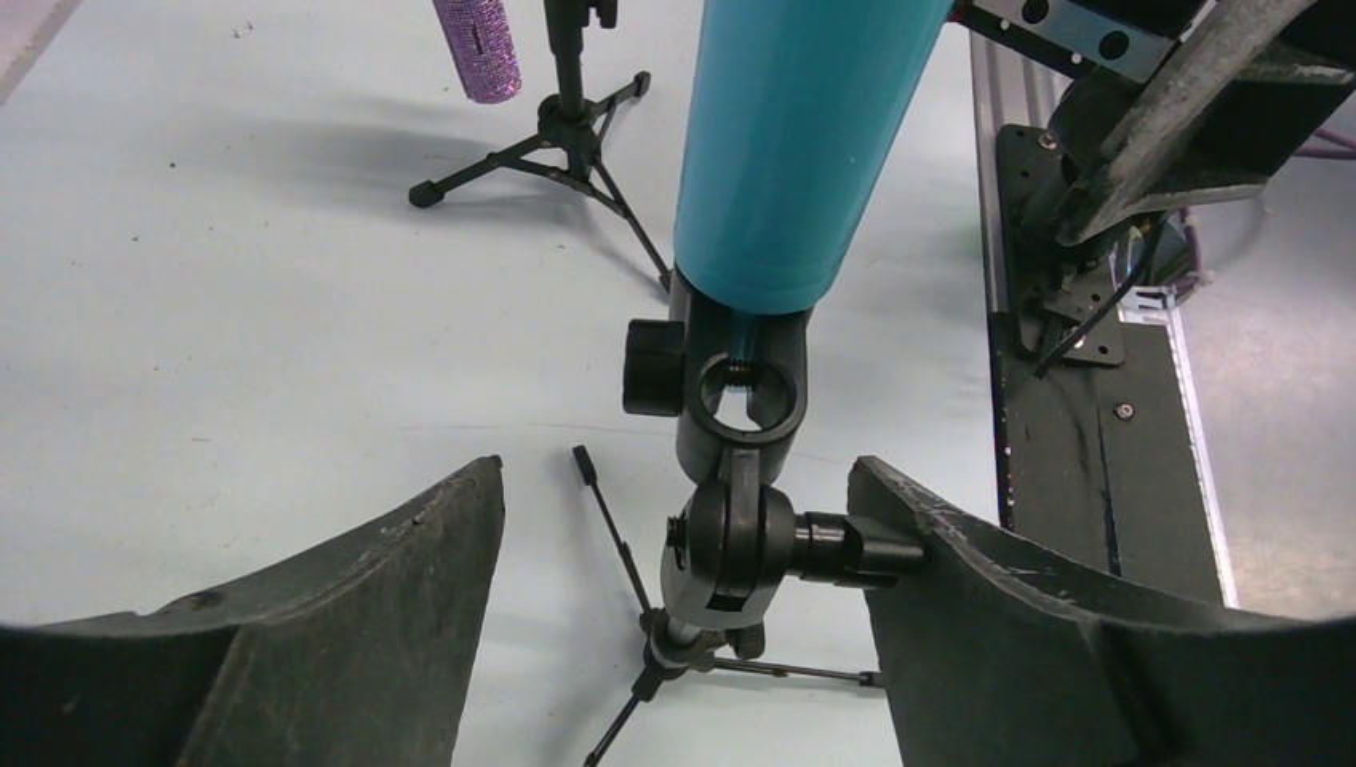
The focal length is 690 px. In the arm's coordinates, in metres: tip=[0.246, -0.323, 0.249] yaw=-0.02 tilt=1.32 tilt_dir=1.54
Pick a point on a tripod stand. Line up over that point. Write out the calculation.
Tripod stand: at (566, 112)
Spot straight below the gripper: (675, 472)
Error right in the picture ≈ -0.063 m
Error up in the picture ≈ 0.284 m
Picture right, in the arm's axes = (cos(yaw), sin(yaw)) = (cos(-0.02), sin(-0.02)) = (1.000, -0.020)
Picture up, in the arm's axes = (-sin(yaw), cos(yaw)) = (0.020, 1.000)
Move = error right × picture right + error up × picture up = -0.063 × (1.000, -0.020) + 0.284 × (0.020, 1.000) = (-0.057, 0.285) m
Goal = tip + move = (0.246, -0.323) + (-0.057, 0.285) = (0.189, -0.038) m
Distance to move = √((-0.057)² + 0.285²) = 0.291 m
Lined up already (within 0.02 m)? 0.291 ≥ 0.02, so no
